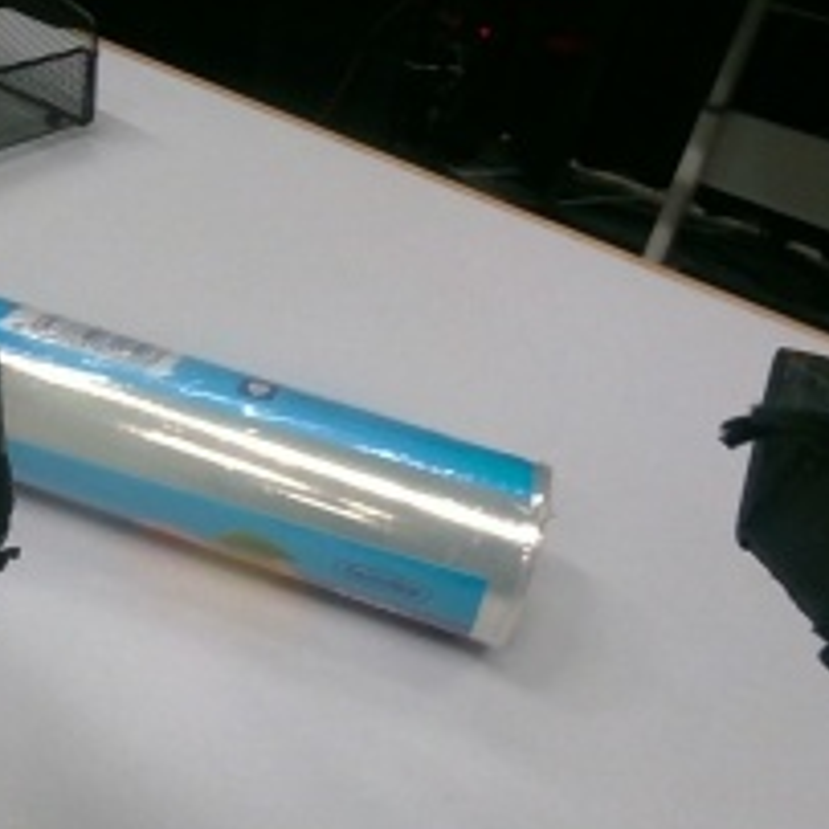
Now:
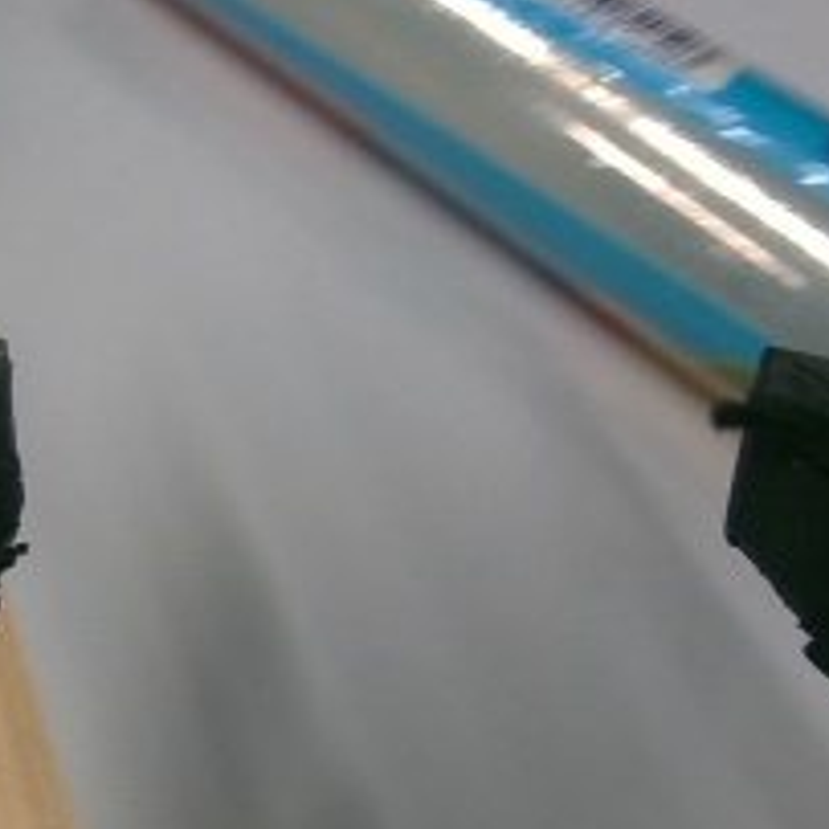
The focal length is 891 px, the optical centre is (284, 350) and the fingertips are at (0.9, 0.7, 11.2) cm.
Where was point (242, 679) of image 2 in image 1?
out of view
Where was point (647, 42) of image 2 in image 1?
[123, 356]
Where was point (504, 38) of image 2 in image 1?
[33, 371]
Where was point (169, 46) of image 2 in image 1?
out of view
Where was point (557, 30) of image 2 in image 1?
[66, 360]
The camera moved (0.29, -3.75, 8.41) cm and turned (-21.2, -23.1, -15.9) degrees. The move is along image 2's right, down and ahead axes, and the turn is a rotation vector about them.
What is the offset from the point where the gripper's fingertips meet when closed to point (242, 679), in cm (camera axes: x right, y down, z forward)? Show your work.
Match in image 1: out of view, so can't triangulate
Estimated depth ≈ 16.9 cm
Right of the camera = (x − centre x) × depth / focal length = (242 − 284) × 16.9 / 891 = -0.8 cm
Down from the camera = (y − centre y) × depth / focal length = (679 − 350) × 16.9 / 891 = 6.2 cm
Offset = (right, down, depth) − fingertips = (-0.8, 6.2, 16.9) − (0.9, 0.7, 11.2) = (-1.7, 5.5, 5.7) cm
Would the fingertips close on that exact spot? no
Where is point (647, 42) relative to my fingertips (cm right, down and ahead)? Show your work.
Match in image 1: (123, 356)
Lens distortion: small
Without the rotation = (123, 356) rotated by (21.2, 23.1, 15.9) degrees = (544, 13)
Disparity in x = 544 − 647 = -103 px
Pixels from centre = 544 − 284 = 260 px
Depth = (focal length × move right − pixels from centre × move ahead) / disparity = (891 × 0.29 − 260 × 8.41) / (-103) = (258.39 − 2186.6) / (-103) = -1928.21 / (-103) = 18.7 cm
Right of the camera = (x − centre x) × depth / focal length = (647 − 284) × 18.7 / 891 = 7.6 cm
Down from the camera = (y − centre y) × depth / focal length = (42 − 350) × 18.7 / 891 = -6.5 cm
Offset = (right, down, depth) − fingertips = (7.6, -6.5, 18.7) − (0.9, 0.7, 11.2) = (6.7, -7.2, 7.5) cm
Would the fingertips close on that exact spot? no
